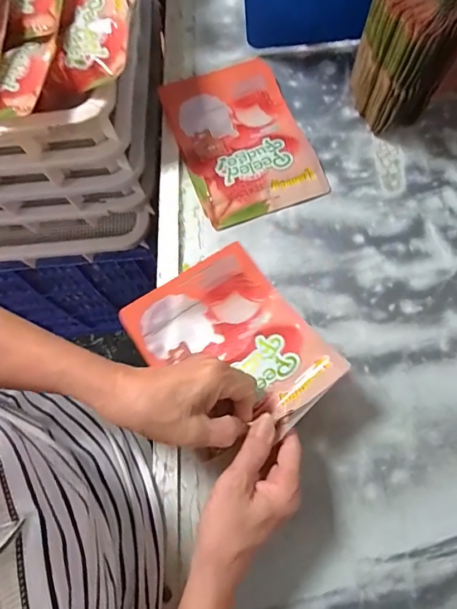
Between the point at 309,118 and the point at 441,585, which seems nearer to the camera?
the point at 441,585

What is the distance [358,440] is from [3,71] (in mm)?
552

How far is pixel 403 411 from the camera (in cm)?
39.7

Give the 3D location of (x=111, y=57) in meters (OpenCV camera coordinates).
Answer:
(-0.125, -0.270, 0.427)

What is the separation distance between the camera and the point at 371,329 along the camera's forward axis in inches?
16.72

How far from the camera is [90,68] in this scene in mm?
445

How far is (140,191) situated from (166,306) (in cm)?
25.3

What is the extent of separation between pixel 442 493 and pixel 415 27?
45.4cm

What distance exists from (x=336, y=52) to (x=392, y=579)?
64.9 centimetres

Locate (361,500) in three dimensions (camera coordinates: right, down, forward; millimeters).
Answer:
(126, 181, 378)

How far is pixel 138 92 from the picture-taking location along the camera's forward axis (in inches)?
22.74

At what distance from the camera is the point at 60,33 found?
0.467 m

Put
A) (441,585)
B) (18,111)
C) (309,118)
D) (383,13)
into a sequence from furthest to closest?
(309,118), (18,111), (383,13), (441,585)

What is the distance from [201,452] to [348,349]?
18.1 centimetres

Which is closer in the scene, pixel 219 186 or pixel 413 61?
pixel 413 61

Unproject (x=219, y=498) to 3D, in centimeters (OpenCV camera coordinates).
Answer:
(-0.4, 14.3, 31.2)

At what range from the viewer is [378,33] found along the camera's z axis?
0.407 meters

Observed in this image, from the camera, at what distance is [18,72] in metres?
0.460

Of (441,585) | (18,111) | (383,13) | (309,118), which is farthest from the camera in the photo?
(309,118)

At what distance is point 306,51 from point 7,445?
61.1cm

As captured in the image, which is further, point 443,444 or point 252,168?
point 252,168

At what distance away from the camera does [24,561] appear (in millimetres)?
241

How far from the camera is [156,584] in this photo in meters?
0.368
